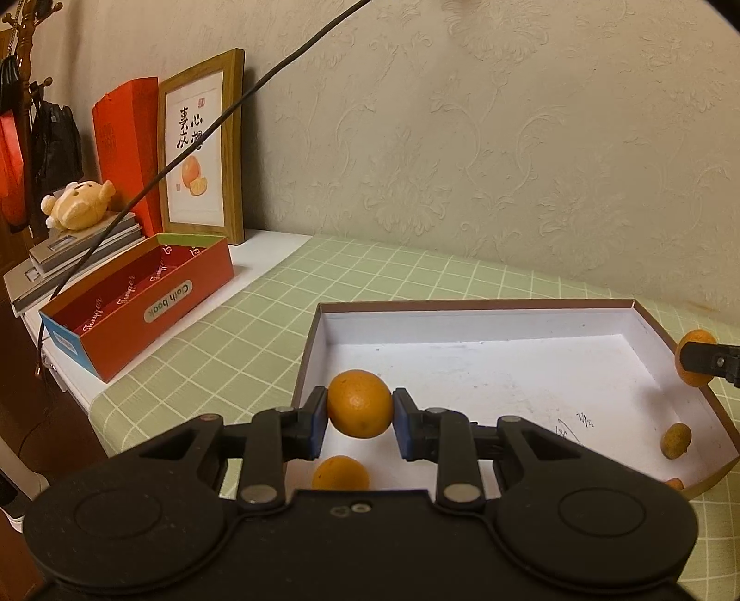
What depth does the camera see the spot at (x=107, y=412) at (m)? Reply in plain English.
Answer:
Close to 0.240 meters.
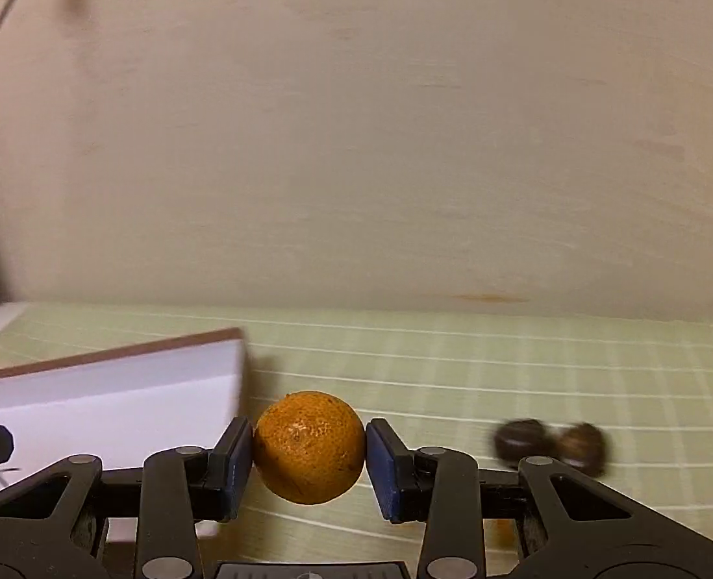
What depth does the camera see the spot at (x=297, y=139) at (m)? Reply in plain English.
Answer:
Close to 0.441 meters.
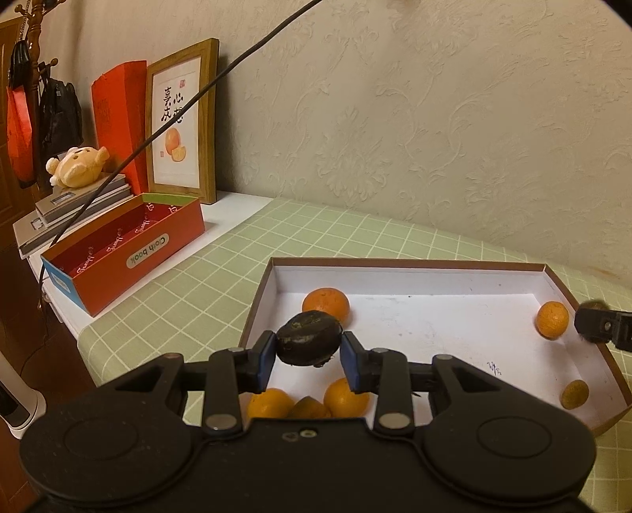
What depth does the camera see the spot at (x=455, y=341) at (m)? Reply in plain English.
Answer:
Close to 0.248 meters.
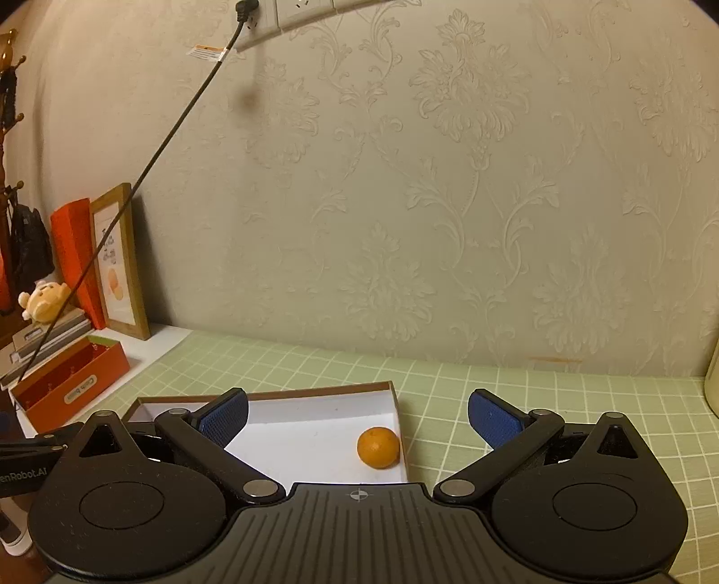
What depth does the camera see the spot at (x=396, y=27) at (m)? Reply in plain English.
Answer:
Close to 0.296 meters.
